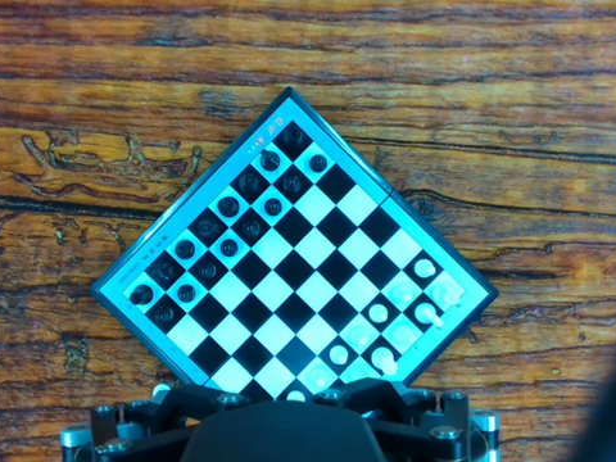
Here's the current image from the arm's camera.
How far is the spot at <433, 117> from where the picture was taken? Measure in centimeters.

~45.1 cm

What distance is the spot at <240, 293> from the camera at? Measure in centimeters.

~42.8 cm

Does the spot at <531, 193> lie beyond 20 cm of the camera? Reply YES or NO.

YES

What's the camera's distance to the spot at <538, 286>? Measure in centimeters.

~45.6 cm

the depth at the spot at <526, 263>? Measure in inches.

~17.9 in

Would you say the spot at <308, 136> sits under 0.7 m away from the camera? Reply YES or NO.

YES

